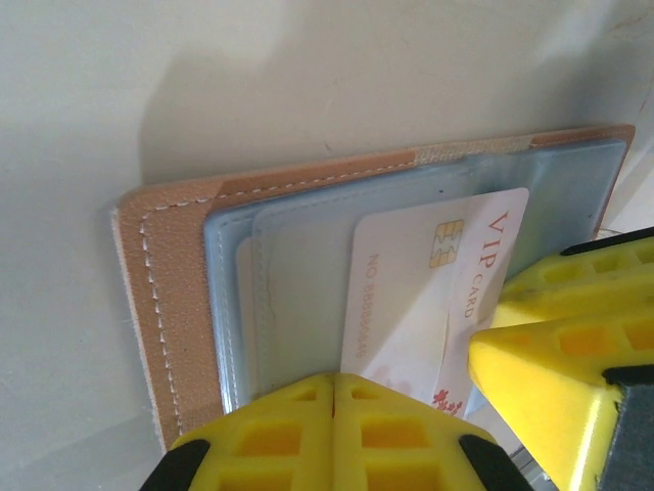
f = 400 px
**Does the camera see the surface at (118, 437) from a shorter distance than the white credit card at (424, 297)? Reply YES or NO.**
YES

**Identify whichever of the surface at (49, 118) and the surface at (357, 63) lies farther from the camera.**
the surface at (357, 63)

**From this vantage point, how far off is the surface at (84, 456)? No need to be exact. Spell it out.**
seventy-three millimetres

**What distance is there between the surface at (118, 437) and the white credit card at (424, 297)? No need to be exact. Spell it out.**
seventy-one millimetres

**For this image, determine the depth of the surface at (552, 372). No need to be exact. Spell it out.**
eighty-six millimetres

